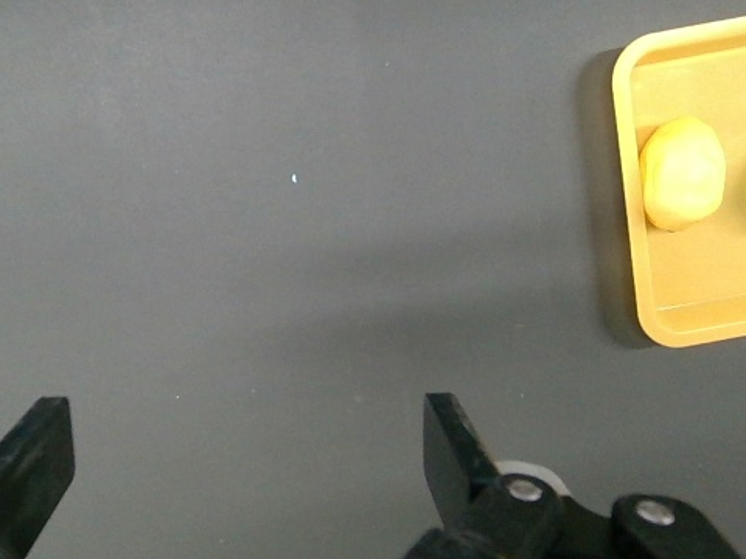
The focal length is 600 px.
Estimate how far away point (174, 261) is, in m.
0.518
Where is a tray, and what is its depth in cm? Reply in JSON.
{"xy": [656, 294], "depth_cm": 52.0}
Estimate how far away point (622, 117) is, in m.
0.477
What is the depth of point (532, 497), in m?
0.102
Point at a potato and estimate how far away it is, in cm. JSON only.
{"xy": [683, 174], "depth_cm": 45.7}
